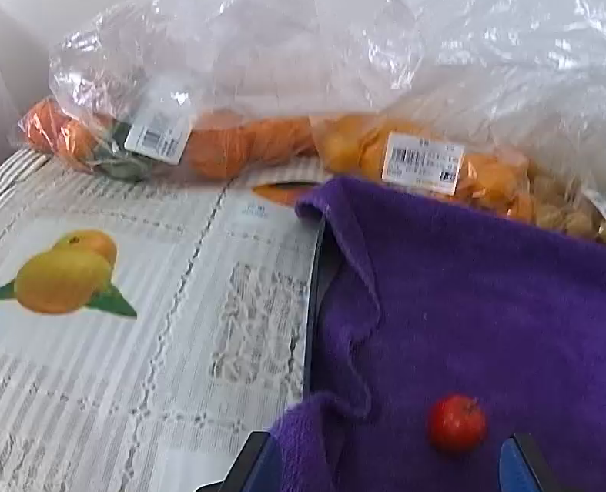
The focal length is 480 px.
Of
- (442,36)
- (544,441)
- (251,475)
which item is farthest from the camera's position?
(442,36)

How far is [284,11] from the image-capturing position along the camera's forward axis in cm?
22.3

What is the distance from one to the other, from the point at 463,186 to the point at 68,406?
0.282m

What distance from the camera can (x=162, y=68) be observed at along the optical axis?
249 mm

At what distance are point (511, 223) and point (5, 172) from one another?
1.155 ft

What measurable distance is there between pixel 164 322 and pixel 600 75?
0.223 metres

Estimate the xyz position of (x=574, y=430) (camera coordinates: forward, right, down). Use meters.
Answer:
(0.188, 0.130, 0.087)

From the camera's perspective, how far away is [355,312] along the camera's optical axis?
220 millimetres

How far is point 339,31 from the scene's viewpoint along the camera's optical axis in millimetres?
223

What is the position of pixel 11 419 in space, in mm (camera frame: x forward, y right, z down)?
(158, -123, 63)

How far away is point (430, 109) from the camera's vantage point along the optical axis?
30.1 cm

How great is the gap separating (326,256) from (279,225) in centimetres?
6.1

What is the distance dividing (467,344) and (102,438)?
6.97 inches

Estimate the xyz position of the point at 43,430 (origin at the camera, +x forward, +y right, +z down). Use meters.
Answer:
(0.158, -0.107, 0.067)

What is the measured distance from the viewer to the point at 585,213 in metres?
0.325

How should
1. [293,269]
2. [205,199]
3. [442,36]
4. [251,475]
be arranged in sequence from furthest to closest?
[205,199] > [293,269] > [442,36] > [251,475]

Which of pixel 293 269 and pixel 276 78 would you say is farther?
pixel 293 269

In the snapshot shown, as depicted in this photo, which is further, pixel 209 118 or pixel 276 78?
pixel 209 118

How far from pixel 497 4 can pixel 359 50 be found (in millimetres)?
76

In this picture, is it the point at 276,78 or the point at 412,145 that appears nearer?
the point at 276,78

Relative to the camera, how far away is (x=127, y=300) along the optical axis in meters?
0.220

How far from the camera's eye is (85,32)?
23.3cm

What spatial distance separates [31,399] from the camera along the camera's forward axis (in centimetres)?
16.8
